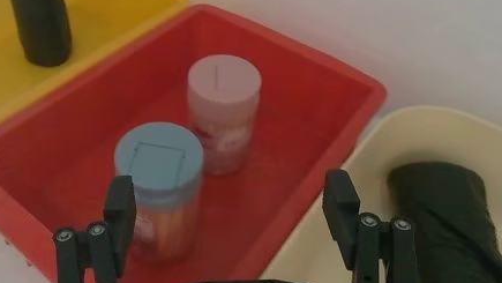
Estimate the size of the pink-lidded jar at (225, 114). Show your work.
Actual span ≈ 8.8 cm
Endpoints: (225, 54), (225, 173)
Span in the image = 173 − 54 = 119 px
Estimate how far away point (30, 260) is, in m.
0.218
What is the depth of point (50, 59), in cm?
41.5
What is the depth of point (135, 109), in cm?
37.1
